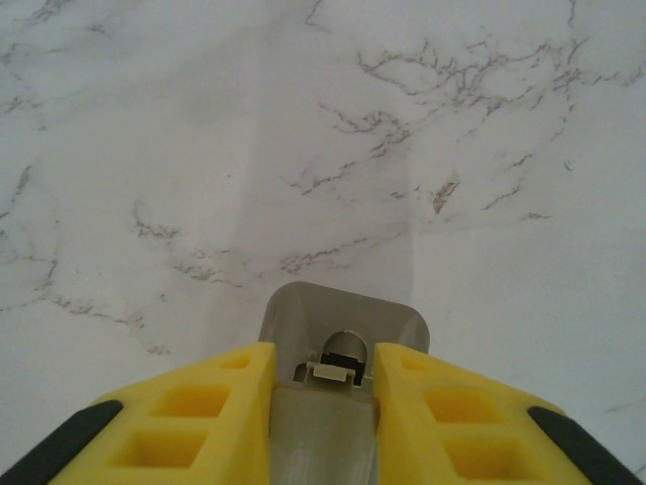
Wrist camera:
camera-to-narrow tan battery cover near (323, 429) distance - 9 centimeters
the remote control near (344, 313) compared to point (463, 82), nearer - the remote control near (344, 313)
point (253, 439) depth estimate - 7 centimeters
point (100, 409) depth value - 6 centimeters
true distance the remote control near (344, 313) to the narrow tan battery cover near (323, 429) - 3 centimeters
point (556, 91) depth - 15 centimeters
